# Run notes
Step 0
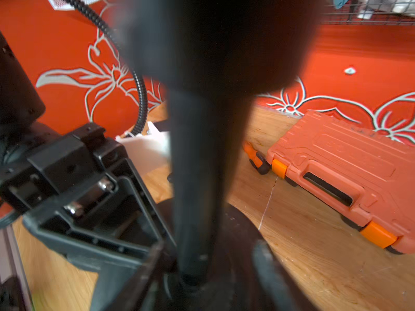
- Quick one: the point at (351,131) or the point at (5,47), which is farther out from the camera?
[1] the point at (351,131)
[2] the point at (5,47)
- 1
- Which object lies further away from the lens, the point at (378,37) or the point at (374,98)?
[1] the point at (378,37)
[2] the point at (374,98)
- 2
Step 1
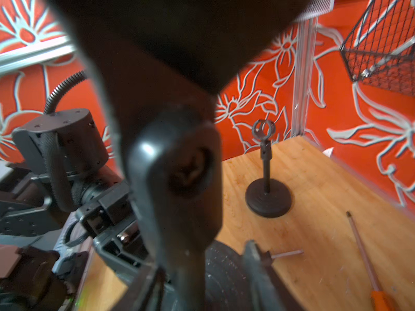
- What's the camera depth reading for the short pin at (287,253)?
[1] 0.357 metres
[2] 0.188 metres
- 1
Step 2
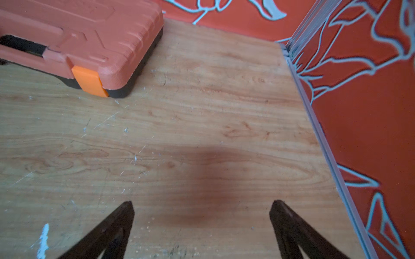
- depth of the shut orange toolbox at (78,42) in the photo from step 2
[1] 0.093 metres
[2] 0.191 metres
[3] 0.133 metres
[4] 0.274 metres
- 2
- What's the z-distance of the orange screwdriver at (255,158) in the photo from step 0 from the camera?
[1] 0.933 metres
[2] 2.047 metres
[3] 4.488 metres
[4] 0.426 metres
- 4
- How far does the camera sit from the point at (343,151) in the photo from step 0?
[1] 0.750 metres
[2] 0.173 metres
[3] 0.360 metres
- 3
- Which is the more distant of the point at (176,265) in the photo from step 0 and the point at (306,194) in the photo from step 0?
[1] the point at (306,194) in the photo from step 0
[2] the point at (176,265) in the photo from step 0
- 1
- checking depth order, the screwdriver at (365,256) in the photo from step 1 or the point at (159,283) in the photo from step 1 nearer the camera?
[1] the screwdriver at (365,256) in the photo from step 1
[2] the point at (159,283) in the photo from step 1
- 2
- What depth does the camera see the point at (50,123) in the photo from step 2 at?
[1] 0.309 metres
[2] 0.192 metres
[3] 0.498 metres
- 2
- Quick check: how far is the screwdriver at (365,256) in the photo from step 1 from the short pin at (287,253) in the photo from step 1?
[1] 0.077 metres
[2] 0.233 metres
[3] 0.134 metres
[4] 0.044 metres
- 3
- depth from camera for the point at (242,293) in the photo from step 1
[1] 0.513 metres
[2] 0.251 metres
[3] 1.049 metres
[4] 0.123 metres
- 4
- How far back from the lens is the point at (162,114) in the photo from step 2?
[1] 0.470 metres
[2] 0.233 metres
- 2
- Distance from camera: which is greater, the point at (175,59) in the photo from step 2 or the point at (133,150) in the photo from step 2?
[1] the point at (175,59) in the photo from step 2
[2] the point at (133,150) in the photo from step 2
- 1
